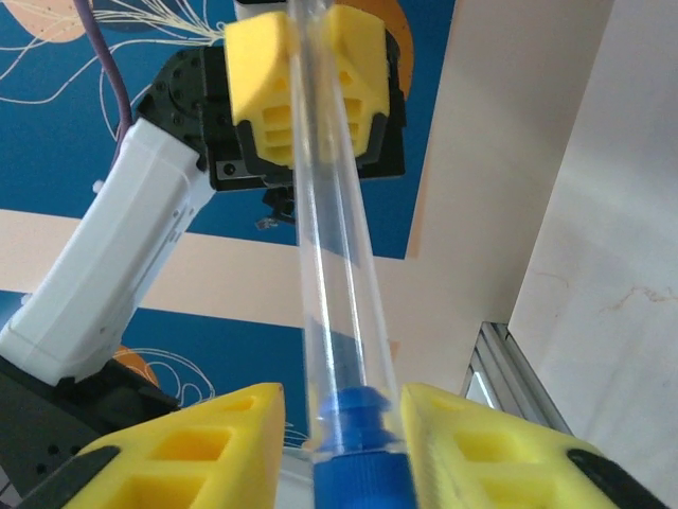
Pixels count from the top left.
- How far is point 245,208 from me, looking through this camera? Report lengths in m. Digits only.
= 0.53
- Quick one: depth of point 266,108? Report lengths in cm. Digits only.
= 14
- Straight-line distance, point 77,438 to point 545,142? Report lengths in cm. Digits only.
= 52
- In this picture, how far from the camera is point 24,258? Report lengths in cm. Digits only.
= 56
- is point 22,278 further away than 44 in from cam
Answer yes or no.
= No.
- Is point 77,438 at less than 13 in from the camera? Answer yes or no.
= Yes.
